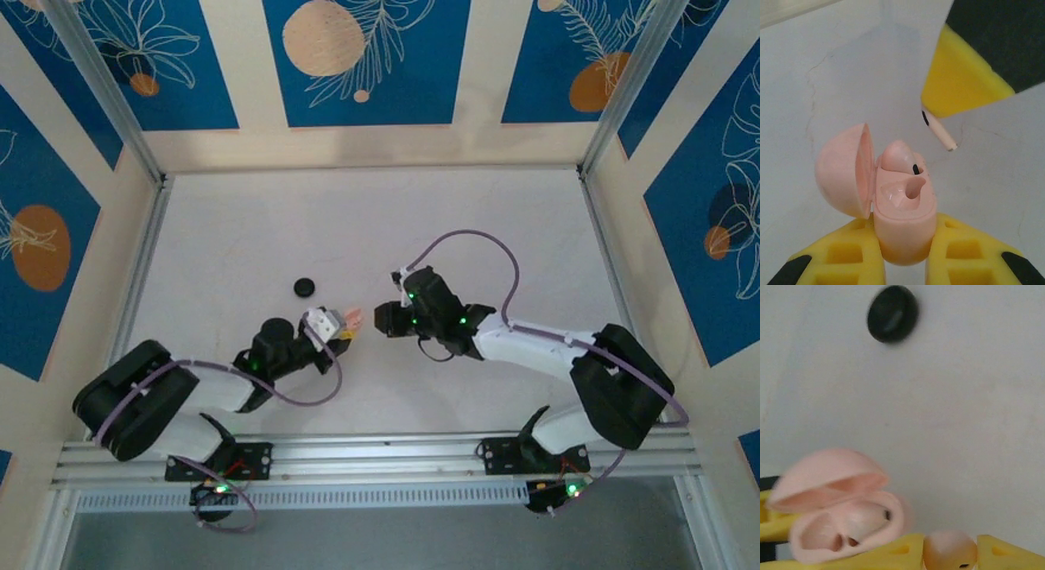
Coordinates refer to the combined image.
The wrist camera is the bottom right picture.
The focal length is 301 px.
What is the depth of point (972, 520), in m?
0.19
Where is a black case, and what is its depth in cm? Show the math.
Position in the image: (892, 312)
Edges: (885, 342), (900, 285)
Span in the image = sqrt((900 - 885)^2 + (342 - 285)^2) = 59 px
Real span: about 4.7 cm
Depth = focal length * real span / span in the image = 301 * 4.7 / 59 = 24.0 cm
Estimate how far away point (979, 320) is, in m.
0.22
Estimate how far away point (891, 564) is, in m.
0.07
